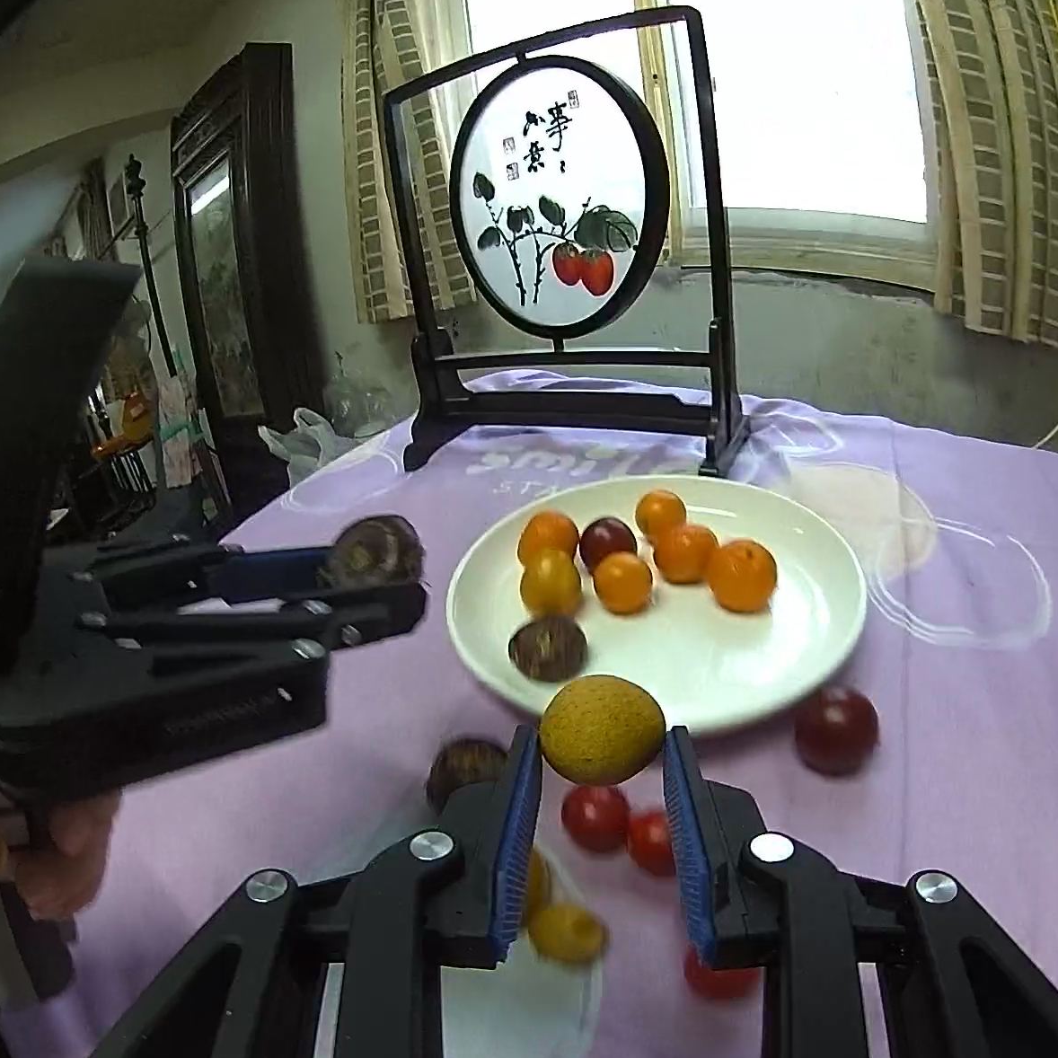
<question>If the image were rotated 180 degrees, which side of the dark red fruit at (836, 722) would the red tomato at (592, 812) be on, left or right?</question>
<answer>Right</answer>
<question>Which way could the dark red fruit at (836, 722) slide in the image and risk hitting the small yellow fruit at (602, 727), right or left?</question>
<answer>Left</answer>
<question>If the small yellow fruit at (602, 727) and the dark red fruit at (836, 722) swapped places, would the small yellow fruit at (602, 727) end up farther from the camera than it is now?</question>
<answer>Yes</answer>
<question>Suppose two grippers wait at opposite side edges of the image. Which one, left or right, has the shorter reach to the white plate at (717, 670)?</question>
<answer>Right</answer>
